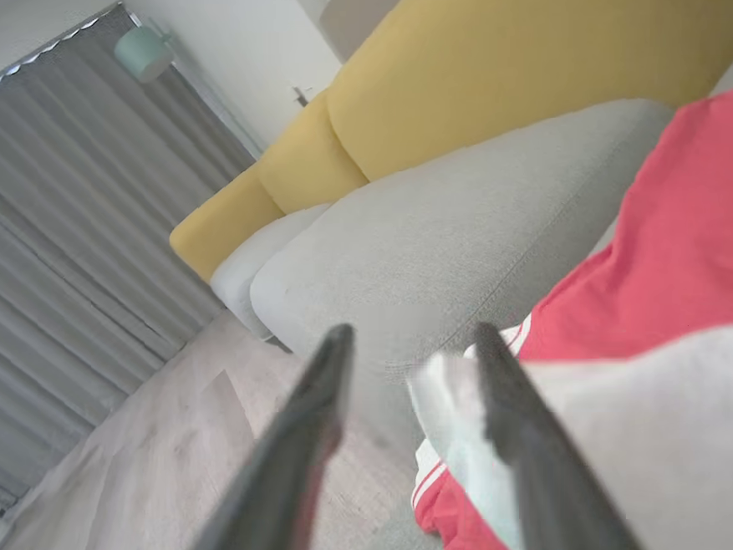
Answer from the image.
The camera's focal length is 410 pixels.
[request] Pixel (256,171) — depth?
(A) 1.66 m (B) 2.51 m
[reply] B
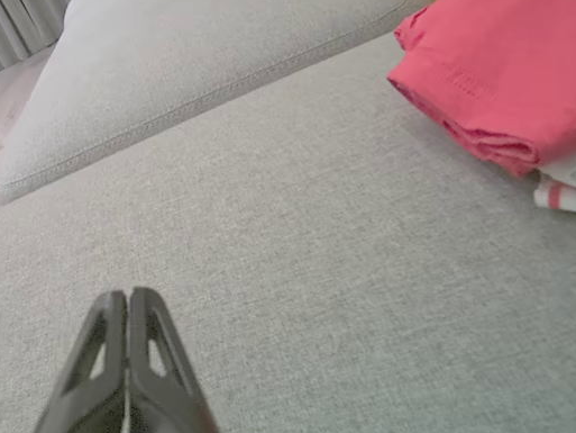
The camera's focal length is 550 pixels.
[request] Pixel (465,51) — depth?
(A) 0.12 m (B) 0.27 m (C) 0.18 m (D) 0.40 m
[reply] B
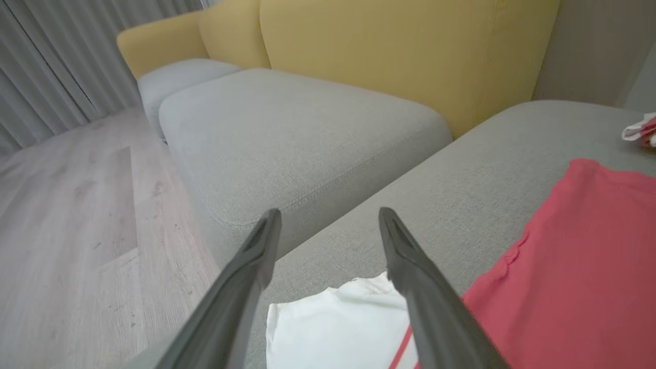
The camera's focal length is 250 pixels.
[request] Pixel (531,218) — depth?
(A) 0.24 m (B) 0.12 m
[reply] A
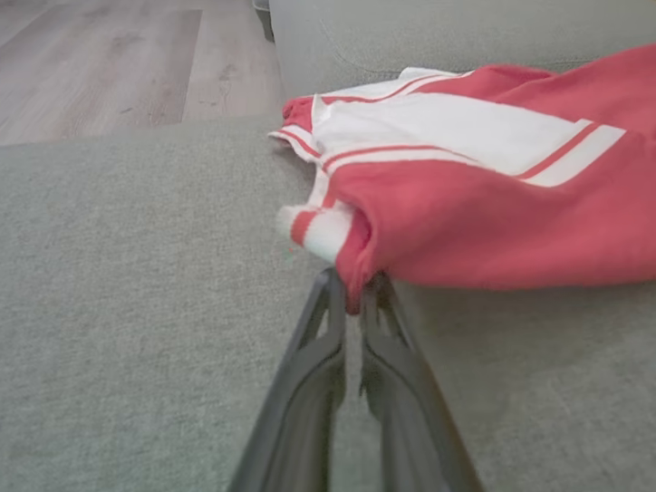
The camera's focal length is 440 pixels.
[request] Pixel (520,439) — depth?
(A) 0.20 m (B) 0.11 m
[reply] B
